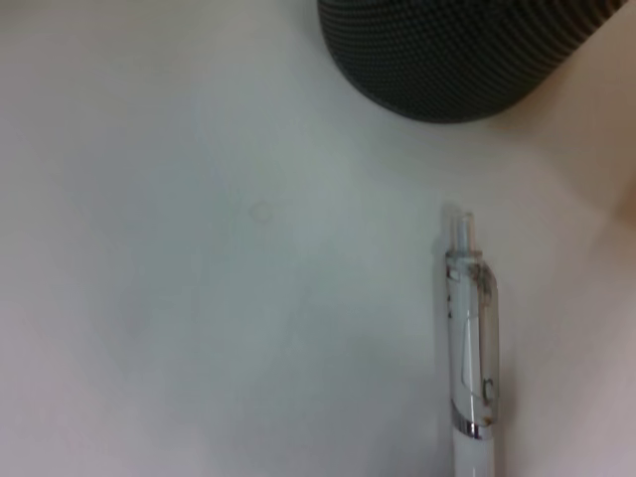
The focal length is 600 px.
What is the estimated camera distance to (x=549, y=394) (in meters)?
0.179

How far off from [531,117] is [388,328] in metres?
0.077

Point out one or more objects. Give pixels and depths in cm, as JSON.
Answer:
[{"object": "silver-and-white pen", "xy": [469, 339], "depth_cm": 17.7}]

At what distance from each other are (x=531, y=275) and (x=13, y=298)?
0.159m

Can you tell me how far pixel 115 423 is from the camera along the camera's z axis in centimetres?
18.5

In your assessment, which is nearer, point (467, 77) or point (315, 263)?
point (467, 77)

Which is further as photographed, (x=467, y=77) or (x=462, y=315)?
(x=462, y=315)

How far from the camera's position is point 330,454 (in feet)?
0.594

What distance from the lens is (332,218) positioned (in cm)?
18.5

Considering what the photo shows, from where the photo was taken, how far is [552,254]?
181mm

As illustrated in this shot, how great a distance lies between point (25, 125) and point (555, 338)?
17.6cm

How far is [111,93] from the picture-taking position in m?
0.191

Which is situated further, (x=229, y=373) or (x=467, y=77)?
(x=229, y=373)

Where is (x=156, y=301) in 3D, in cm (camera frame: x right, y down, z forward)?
(-5.2, 1.9, 18.7)

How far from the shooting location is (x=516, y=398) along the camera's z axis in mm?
179

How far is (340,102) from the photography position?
0.187 m

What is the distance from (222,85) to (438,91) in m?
0.069

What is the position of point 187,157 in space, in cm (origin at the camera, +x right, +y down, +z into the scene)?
(-4.3, -2.6, 18.8)
